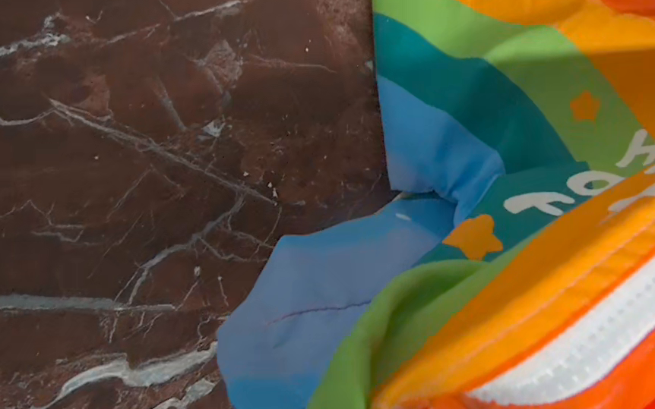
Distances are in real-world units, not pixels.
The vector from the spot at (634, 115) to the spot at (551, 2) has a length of nine centimetres.
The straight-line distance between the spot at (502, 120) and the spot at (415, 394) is twenty-one centimetres.
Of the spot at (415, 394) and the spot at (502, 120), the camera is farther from the spot at (502, 120).
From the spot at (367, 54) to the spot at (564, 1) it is thirteen centimetres.
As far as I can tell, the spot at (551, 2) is twenty-nine centimetres from the camera.
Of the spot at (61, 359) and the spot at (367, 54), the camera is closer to the spot at (61, 359).
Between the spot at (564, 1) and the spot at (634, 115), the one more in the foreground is the spot at (634, 115).
